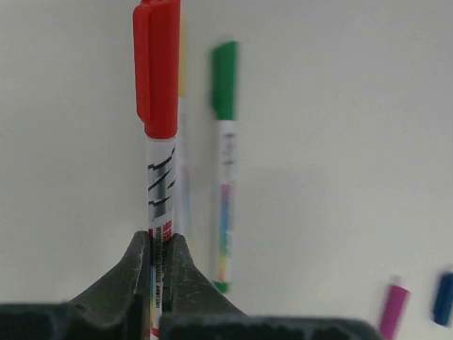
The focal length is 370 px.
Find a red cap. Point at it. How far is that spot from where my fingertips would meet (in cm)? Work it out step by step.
Where the fingertips would meet: pixel (182, 244), depth ≈ 14.9 cm
Red cap: pixel (156, 16), depth ≈ 9.9 cm
Ahead = object depth - fingertip depth = 9.9 - 14.9 = -5.0 cm
Right of the fingertips ≈ -0.7 cm
Down from the fingertips ≈ -6.8 cm
Total distance = √(ahead² + right² + down²) = √((-5.0)² + (-0.7)² + (-6.8)²) = 8.5 cm
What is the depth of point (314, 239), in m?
0.241
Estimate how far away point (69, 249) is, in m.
0.193
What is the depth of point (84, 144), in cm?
18.8
